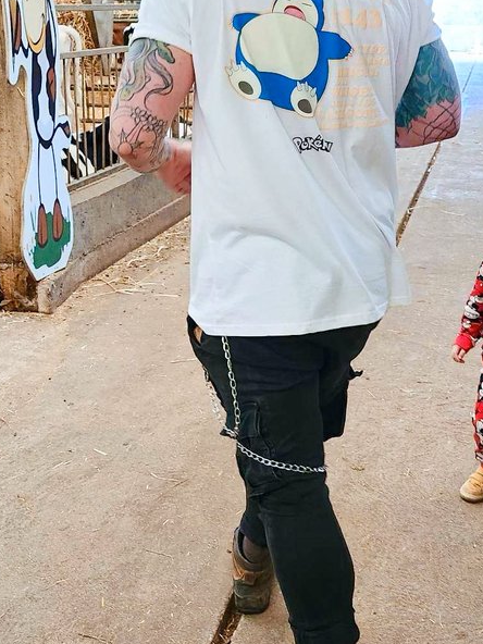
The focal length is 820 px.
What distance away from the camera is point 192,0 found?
1.54 m

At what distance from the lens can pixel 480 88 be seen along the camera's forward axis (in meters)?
15.0

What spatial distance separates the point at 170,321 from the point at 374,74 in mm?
2864

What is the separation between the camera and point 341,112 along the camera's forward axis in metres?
1.63

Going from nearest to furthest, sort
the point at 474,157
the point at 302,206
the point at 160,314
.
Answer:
the point at 302,206 → the point at 160,314 → the point at 474,157

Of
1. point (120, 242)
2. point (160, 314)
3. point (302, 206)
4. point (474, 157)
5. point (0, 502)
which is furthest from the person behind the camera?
point (474, 157)

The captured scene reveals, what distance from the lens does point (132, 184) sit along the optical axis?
223 inches

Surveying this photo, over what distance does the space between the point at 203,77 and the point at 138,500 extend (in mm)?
1663

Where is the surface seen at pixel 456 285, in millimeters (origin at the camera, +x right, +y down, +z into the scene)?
(1273, -219, 4832)

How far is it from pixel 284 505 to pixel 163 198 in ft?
15.4

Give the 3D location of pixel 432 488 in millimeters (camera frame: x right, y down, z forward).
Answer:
(658, 563, 2905)

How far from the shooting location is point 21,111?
4234 mm

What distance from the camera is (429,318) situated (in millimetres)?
4387

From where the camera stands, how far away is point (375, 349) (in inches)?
159

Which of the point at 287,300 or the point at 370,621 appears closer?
the point at 287,300

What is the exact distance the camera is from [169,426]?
10.9 ft

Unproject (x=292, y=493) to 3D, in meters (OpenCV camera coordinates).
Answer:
(0.11, 0.34, 1.74)

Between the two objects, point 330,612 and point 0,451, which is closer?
point 330,612

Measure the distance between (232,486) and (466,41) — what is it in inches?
1553

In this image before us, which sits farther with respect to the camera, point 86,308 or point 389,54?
point 86,308

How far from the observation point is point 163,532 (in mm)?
2690

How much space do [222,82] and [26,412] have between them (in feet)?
7.29

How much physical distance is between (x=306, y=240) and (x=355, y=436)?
1747mm
